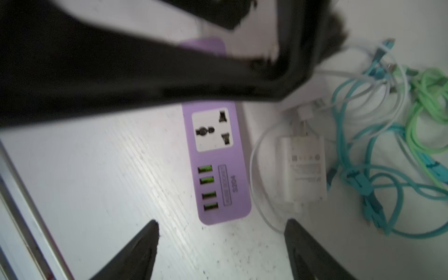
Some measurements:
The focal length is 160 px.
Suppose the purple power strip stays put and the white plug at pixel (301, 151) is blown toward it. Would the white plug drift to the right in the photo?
No

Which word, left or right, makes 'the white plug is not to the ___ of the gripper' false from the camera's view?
Right

